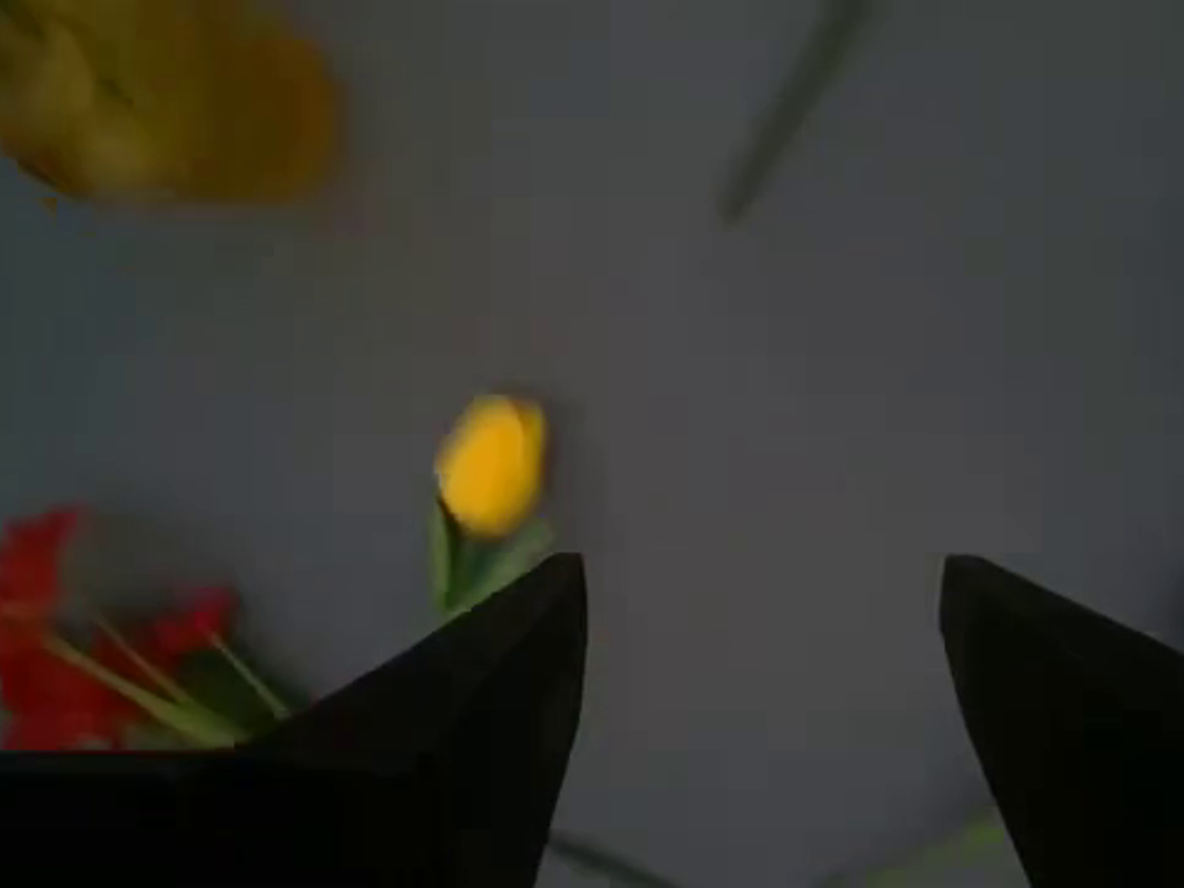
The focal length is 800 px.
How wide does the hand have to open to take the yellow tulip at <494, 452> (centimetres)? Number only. 3.6
